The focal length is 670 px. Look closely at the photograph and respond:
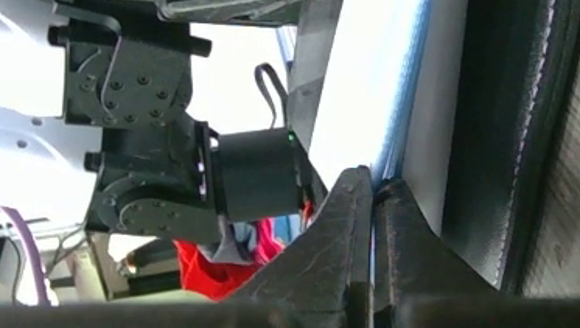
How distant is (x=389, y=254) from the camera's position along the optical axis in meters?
0.096

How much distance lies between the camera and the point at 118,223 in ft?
1.425

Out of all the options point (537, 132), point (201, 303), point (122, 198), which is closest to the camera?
point (201, 303)

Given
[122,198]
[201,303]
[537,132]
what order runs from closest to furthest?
[201,303], [537,132], [122,198]

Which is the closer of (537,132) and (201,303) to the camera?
(201,303)

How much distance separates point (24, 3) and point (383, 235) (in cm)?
29.2

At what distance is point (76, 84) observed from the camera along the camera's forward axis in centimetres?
36.0

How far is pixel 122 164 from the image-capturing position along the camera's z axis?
0.416 meters

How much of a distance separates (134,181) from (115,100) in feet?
0.236

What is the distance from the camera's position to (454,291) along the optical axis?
0.081 metres

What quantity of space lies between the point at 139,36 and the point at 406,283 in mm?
282

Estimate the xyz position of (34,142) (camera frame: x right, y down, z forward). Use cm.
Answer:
(-14.3, -1.3, 40.7)

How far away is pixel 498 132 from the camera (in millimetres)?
125

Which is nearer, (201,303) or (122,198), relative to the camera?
(201,303)

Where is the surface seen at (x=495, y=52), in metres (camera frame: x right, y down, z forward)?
(0.039, -0.021, 0.123)

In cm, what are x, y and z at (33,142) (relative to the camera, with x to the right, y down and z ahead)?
(-14.4, -1.3, 40.7)

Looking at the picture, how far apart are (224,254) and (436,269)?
42.5 cm

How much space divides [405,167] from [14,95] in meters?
0.283

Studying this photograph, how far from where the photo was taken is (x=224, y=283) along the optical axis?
61.5cm

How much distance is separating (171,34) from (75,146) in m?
0.108

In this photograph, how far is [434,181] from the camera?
0.461 feet

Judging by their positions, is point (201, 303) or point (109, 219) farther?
point (109, 219)

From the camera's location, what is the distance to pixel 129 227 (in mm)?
434
